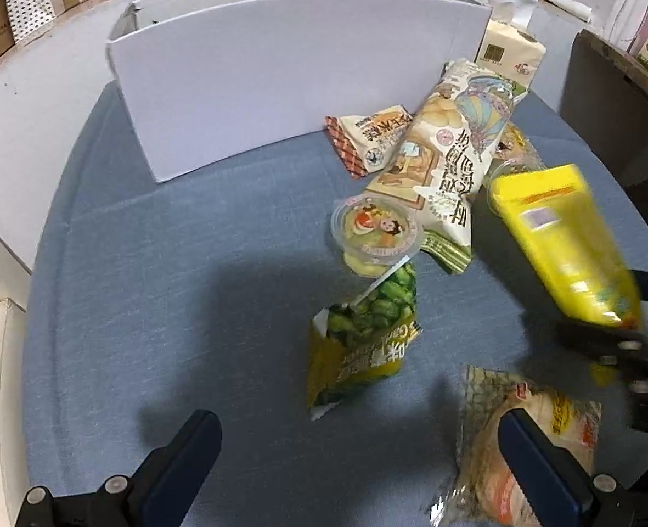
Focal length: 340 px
Taking depth into account, point (401,449) and the jelly cup at pixel (377,229) are 4.3 in apart.
The distance between the camera and the green pea bag at pixel (366,339) comes out to 5.2 in.
The pouch at pixel (569,246) is at a depth of 5.4 in.
Seen from the camera, the long balloon-print bag at pixel (451,152) lies at a depth of 7.5 in.
